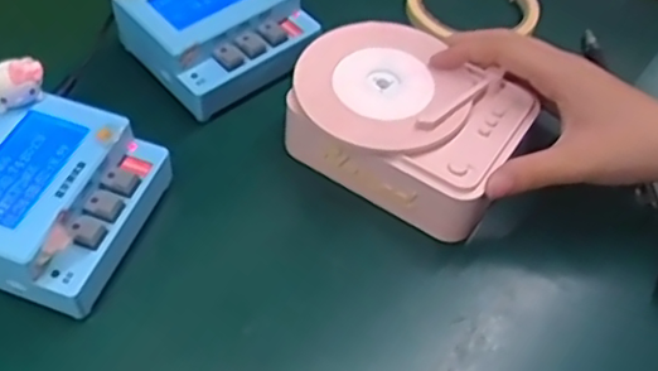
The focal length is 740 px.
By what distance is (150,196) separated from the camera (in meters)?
0.410

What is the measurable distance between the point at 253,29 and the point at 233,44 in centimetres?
1.7

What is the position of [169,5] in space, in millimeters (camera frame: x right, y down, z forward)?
(-104, -117, 470)

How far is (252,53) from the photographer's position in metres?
0.465

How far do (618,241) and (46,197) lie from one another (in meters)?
0.322

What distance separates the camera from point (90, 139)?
1.294ft

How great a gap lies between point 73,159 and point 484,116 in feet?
0.751

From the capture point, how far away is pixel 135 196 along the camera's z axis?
397mm

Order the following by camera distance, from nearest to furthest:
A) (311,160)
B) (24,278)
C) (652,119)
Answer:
1. (24,278)
2. (652,119)
3. (311,160)

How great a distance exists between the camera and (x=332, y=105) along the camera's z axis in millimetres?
411

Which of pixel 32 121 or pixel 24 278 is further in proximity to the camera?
pixel 32 121

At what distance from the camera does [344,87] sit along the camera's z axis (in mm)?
421

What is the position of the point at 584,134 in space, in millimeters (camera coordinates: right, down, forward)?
(135, -27, 394)

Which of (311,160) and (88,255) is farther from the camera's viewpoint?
(311,160)

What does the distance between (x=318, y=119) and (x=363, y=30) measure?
8.1cm

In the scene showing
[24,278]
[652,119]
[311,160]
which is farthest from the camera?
[311,160]

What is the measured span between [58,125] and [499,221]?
262mm

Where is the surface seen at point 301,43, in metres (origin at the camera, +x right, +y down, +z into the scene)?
(-0.018, -0.092, 0.474)

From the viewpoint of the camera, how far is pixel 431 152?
397mm

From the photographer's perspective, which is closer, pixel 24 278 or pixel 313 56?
pixel 24 278

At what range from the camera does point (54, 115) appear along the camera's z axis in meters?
0.405

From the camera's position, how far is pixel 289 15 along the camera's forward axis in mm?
494

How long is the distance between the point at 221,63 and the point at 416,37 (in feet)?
0.400
